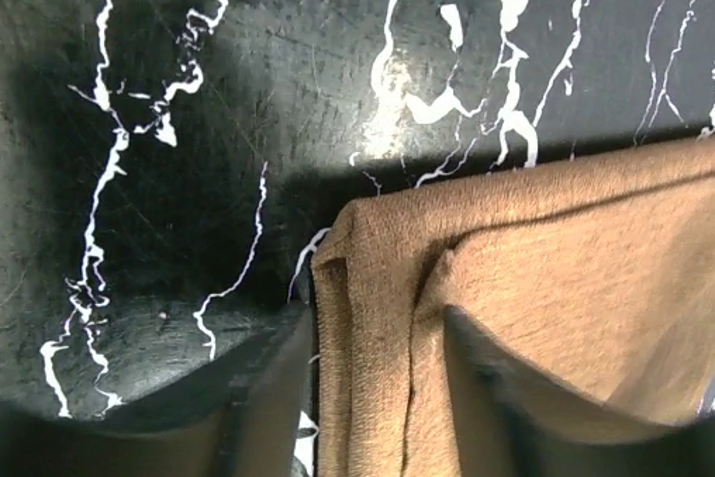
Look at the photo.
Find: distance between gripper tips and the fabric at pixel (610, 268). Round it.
4in
